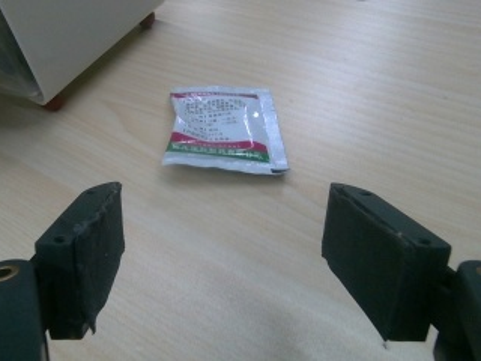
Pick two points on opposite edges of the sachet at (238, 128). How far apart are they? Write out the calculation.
Physical size ≈ 6.5 cm
Edges: (173, 122), (280, 133)
Apparent size = √((280 − 173)² + (133 − 122)²) = 108 px
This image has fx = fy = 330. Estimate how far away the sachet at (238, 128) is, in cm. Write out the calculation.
Depth = focal length × physical size / apparent size = 330 × 6.5 / 108 = 19.9 cm
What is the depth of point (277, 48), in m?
0.26
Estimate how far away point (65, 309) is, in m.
0.07
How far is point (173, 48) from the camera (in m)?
0.27
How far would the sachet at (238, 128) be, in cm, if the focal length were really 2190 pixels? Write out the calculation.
Depth = focal length × physical size / apparent size = 2190 × 6.5 / 108 = 131.8 cm
